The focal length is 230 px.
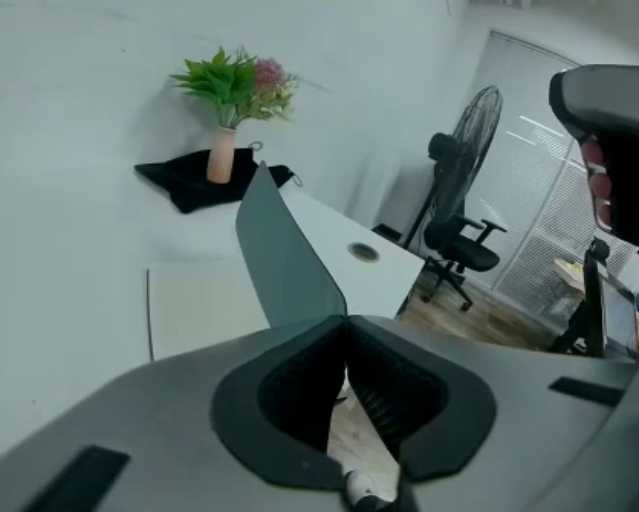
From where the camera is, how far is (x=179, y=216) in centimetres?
35.7

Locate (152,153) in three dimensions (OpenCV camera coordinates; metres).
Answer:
(-0.396, -0.217, 0.442)

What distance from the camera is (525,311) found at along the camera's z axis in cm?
185.1

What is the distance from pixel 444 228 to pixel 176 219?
1.652 metres

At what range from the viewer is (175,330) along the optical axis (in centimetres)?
20.7

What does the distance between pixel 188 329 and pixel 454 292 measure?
2098 millimetres

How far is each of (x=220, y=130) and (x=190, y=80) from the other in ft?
0.410

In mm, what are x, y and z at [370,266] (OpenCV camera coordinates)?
(91, 21, 413)

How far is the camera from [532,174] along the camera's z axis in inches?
57.28

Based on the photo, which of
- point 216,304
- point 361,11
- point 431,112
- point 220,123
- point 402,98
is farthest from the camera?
point 431,112

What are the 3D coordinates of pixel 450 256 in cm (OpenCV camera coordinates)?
(95.5, 3.0, 156.1)

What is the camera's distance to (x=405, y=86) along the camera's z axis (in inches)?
44.85

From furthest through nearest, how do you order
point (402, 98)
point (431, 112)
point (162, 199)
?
point (431, 112) > point (402, 98) > point (162, 199)

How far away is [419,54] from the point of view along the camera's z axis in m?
1.033

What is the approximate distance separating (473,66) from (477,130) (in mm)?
1288

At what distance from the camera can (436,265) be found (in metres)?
1.868

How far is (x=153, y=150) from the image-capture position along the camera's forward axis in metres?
0.440

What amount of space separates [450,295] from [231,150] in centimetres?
192.6

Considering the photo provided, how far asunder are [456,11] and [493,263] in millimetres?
2092

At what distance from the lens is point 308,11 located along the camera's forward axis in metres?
0.443

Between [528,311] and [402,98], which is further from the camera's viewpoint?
[528,311]

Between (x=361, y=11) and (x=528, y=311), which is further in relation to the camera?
(x=528, y=311)

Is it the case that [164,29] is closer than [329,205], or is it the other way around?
[164,29]
